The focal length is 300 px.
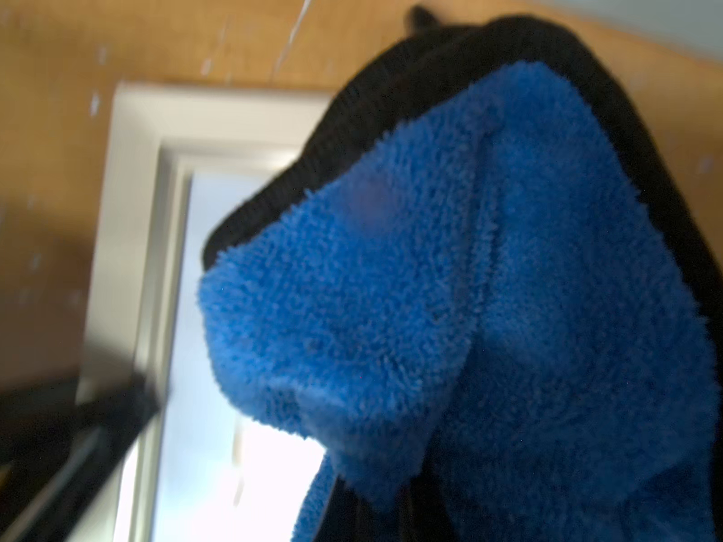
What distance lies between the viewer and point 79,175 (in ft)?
0.441

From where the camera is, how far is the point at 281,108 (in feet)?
0.397

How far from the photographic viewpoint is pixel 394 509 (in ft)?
0.204

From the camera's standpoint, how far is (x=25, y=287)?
0.443ft

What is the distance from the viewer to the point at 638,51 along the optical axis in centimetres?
10.9

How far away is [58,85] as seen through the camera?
0.138 metres

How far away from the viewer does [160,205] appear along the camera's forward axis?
0.122 meters

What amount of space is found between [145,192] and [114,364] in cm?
6.3

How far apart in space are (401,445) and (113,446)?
3.95 inches

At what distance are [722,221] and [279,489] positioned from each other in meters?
0.181

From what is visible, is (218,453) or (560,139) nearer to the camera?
(560,139)

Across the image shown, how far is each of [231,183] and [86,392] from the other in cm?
8.4

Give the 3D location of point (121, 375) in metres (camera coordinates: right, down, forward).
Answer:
(-0.089, 0.036, 0.114)

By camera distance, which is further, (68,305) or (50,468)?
(68,305)

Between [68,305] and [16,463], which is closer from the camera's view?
[16,463]

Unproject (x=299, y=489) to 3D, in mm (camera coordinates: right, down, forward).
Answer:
(-23, 75, 113)

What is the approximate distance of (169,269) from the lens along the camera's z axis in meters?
0.121
